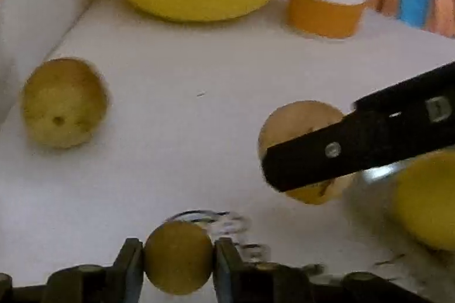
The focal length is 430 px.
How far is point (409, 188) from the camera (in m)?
0.20
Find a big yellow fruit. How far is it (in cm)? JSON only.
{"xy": [448, 197], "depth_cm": 18.6}
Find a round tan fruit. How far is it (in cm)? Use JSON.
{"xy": [302, 117], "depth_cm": 17.4}
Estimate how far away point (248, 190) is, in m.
0.24
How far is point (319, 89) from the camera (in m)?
0.34
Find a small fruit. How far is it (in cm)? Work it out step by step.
Location: (178, 249)
Opposite edges: (178, 220), (178, 295)
Size in the image = 295 - 220 = 75 px
Actual size ≈ 2.6 cm
Depth = focal length × actual size / size in the image = 430 × 2.6 / 75 = 14.9 cm
